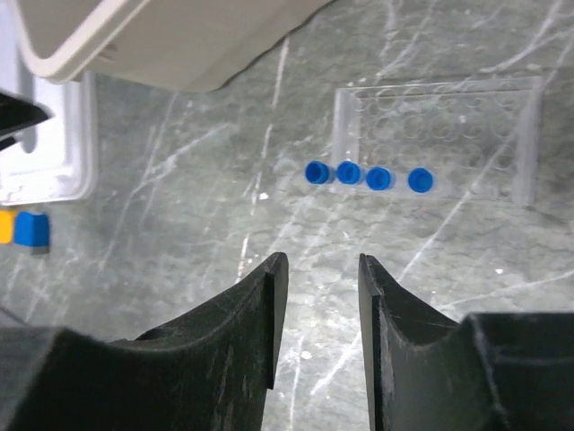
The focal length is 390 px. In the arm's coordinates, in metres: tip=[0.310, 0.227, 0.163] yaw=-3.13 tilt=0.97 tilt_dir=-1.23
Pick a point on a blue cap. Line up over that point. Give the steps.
Blue cap: at (419, 179)
Going straight down, the gripper lands at: (421, 243)
Gap right in the image: about 0.020 m
Gap up in the image: about 0.038 m
Image right, in the arm's axes = (cos(yaw), sin(yaw)) = (cos(-3.13), sin(-3.13)) = (-1.000, -0.012)
Image up, in the arm's axes = (-sin(yaw), cos(yaw)) = (0.012, -1.000)
Move = gap right * image right + gap up * image up = 0.020 * (-1.000, -0.012) + 0.038 * (0.012, -1.000) = (-0.020, -0.038) m
Target = tip + move = (0.310, 0.227) + (-0.020, -0.038) = (0.290, 0.189) m
Distance to move = sqrt((-0.020)^2 + (-0.038)^2) = 0.043 m
Already lined up (within 0.02 m)? 0.043 >= 0.02, so no
